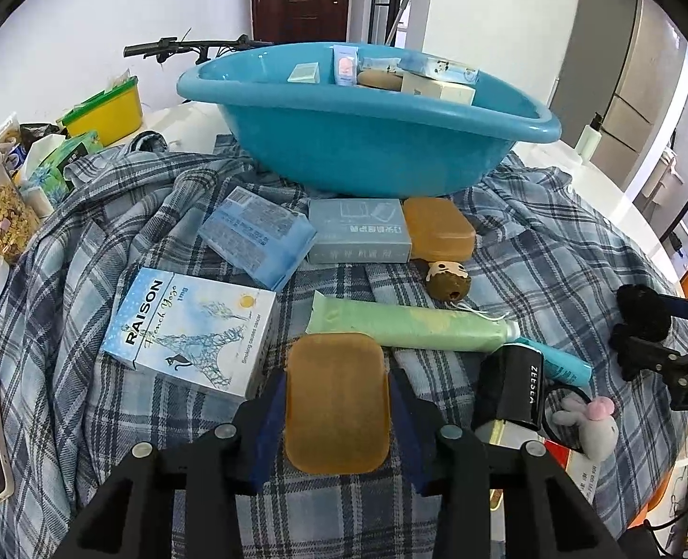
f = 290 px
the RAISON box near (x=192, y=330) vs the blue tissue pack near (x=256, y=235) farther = The blue tissue pack
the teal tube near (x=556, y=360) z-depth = 0.132m
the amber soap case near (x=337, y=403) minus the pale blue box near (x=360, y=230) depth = -0.069m
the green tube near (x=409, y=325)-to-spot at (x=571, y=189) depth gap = 0.113m
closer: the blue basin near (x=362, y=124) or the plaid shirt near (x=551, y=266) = The blue basin
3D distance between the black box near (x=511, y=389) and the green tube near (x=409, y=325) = 0.060m
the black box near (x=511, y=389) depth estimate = 0.111m
